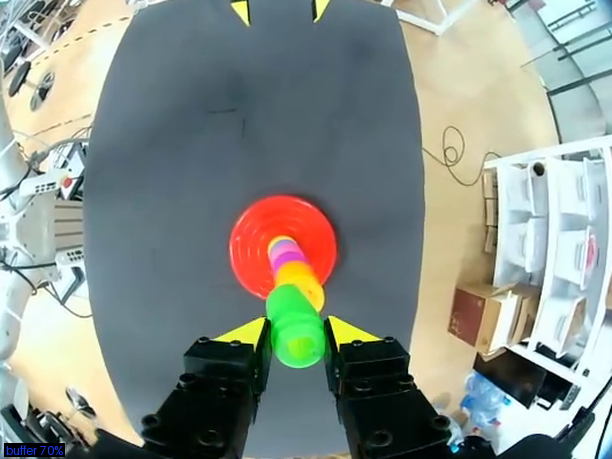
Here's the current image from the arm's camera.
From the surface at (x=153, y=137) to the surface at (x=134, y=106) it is ninety-nine millimetres.
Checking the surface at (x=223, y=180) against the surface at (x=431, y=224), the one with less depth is the surface at (x=223, y=180).
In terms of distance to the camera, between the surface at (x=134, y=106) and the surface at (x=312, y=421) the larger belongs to the surface at (x=312, y=421).
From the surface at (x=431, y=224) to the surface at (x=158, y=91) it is one thousand three hundred eighty-five millimetres.
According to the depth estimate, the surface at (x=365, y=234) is four hundred thirteen millimetres from the camera.
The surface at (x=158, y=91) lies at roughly three hundred fifty-two millimetres from the camera.
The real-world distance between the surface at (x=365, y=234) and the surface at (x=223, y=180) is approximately two hundred fifty-eight millimetres.
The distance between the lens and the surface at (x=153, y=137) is three hundred fifty-nine millimetres.
